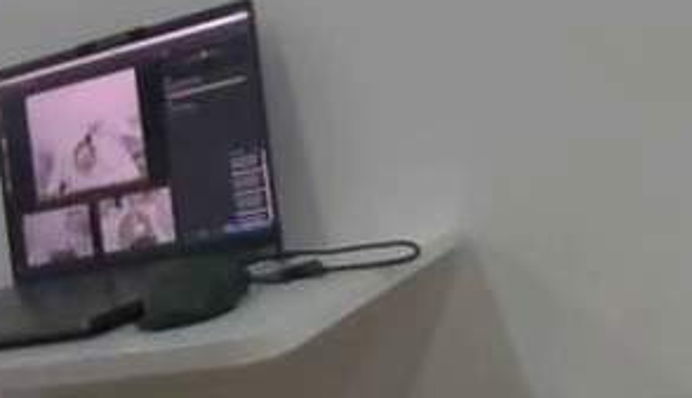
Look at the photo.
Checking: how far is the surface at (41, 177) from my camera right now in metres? ~0.921 meters
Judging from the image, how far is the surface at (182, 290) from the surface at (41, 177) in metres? ~0.458 meters
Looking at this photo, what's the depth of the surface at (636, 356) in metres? ~0.686 meters
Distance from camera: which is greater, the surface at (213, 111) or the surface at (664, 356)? The surface at (213, 111)
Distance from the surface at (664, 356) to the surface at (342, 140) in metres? ~0.379 meters
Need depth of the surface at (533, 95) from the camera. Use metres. ~0.702 meters
